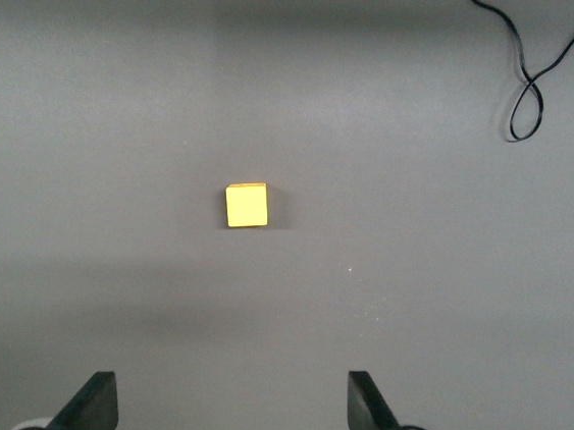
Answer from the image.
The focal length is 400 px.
<question>Would a 0.02 meters slot accommodate the small yellow block widthwise? Format: JSON</question>
<answer>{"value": false}</answer>
<question>I'd like the distance from the camera to the small yellow block. [meters] Format: JSON</question>
<answer>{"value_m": 0.49}</answer>
